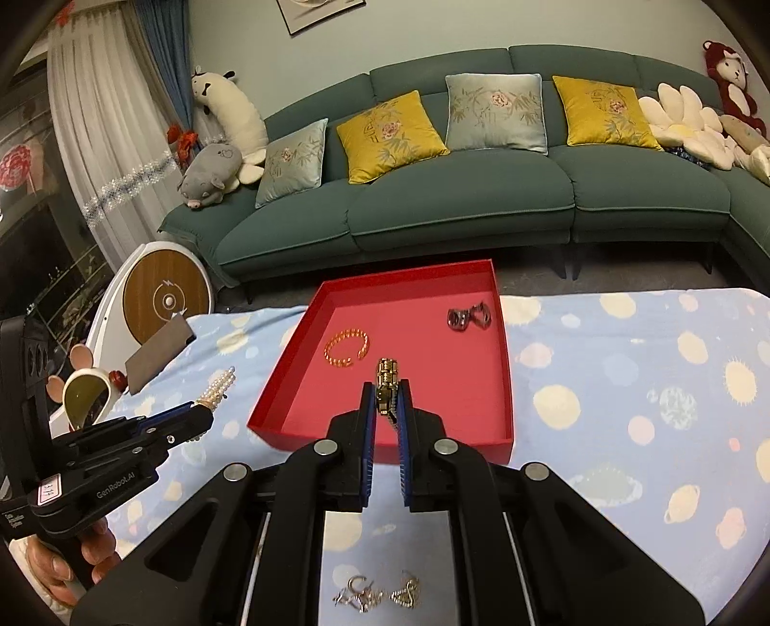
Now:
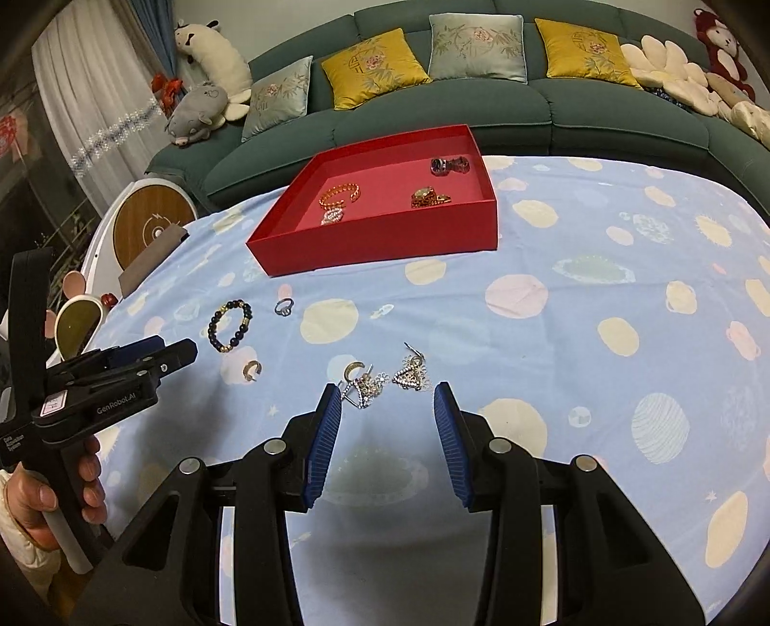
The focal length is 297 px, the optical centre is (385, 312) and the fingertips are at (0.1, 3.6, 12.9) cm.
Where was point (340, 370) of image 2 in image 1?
[345, 578]
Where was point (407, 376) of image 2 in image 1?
[403, 597]
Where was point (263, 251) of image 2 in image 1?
[264, 434]
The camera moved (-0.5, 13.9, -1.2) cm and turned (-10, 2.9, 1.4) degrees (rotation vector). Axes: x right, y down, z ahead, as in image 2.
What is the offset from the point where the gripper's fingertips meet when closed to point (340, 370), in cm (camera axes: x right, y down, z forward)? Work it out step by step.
Match in image 1: (345, 578)
Lens distortion: too large to triangulate
Depth by eye ≈ 20.6 cm
Right of the camera = (x − centre x) × depth / focal length = (340 − 385) × 20.6 / 297 = -3.1 cm
Down from the camera = (y − centre y) × depth / focal length = (370 − 312) × 20.6 / 297 = 4.0 cm
From the fingertips = (right, down, depth) − fingertips = (-3.1, 4.0, 20.6) − (0.1, 3.6, 12.9) = (-3.2, 0.4, 7.7) cm
Is that point where the fingertips would close? no
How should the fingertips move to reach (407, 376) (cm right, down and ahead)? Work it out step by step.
Match in image 1: (403, 597)
Lens distortion: too large to triangulate
Depth by eye ≈ 18.9 cm
Right of the camera = (x − centre x) × depth / focal length = (407 − 385) × 18.9 / 297 = 1.4 cm
Down from the camera = (y − centre y) × depth / focal length = (376 − 312) × 18.9 / 297 = 4.1 cm
From the fingertips = (right, down, depth) − fingertips = (1.4, 4.1, 18.9) − (0.1, 3.6, 12.9) = (1.3, 0.5, 6.0) cm
Is that point where the fingertips would close? no
